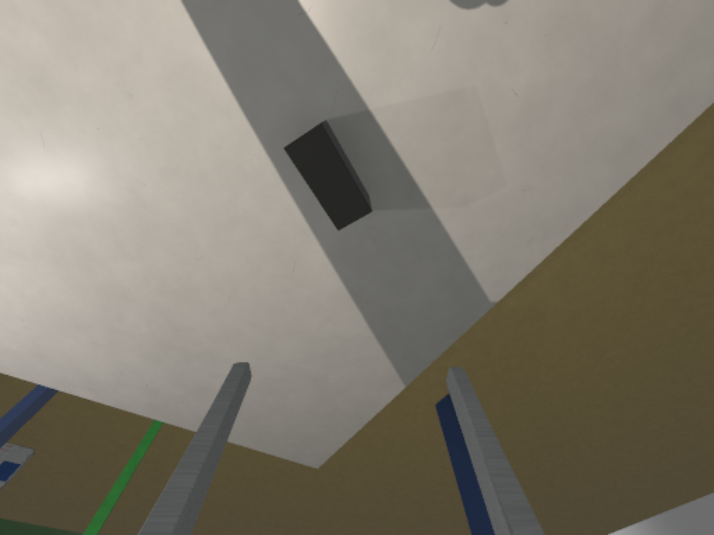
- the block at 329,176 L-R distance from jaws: 1.1 inches left
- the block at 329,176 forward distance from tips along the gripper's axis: 10.3 inches
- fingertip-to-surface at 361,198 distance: 10.4 inches
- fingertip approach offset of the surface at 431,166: 13.5 inches
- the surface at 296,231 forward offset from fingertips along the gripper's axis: 13.4 inches
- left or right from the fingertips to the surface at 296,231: left
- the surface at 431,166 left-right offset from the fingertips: 4.3 inches right
